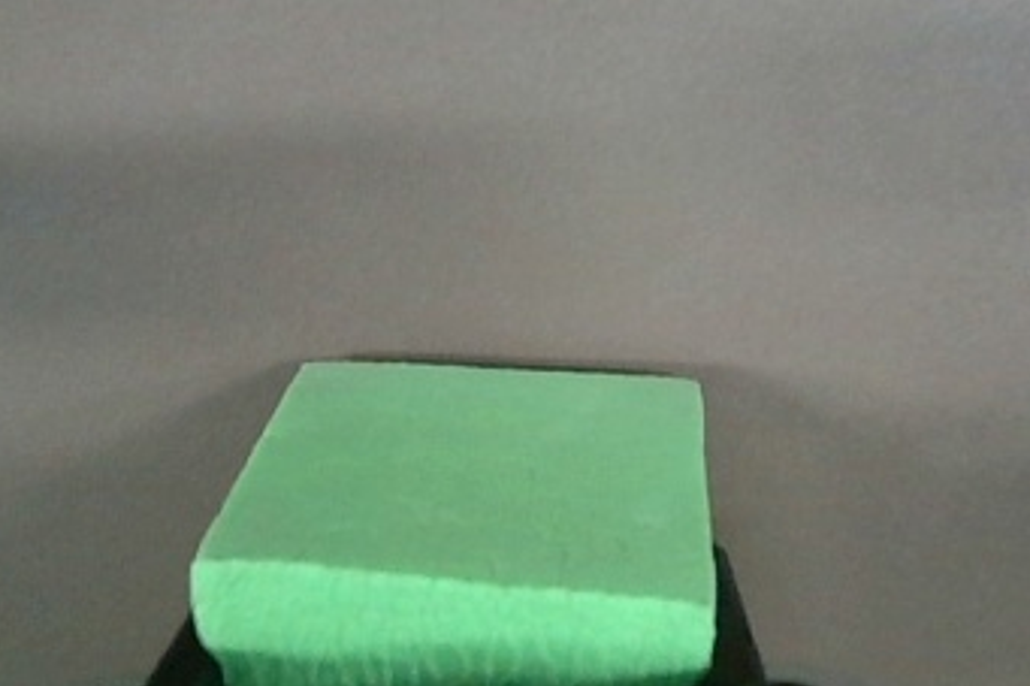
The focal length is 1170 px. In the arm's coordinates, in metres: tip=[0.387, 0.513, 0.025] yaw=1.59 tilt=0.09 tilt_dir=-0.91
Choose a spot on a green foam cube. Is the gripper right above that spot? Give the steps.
Green foam cube: at (460, 654)
Going straight down, the gripper lands at: (477, 596)
Error right in the image ≈ 0.003 m
Error up in the image ≈ 0.015 m, after correcting for the viewing angle (in raw pixels, the point is below the landing spot)
Image right, in the arm's axes = (cos(yaw), sin(yaw)) = (cos(1.59), sin(1.59)) = (-0.019, 1.000)
Image up, in the arm's axes = (-sin(yaw), cos(yaw)) = (-1.000, -0.019)
Move = error right × image right + error up × image up = 0.003 × (-0.019, 1.000) + 0.015 × (-1.000, -0.019) = (-0.015, 0.003) m
New position = tip + move = (0.387, 0.513) + (-0.015, 0.003) = (0.372, 0.516) m
Length of the move = √((-0.015)² + 0.003²) = 0.015 m
Lined up (within 0.02 m)? 0.015 < 0.02, so yes
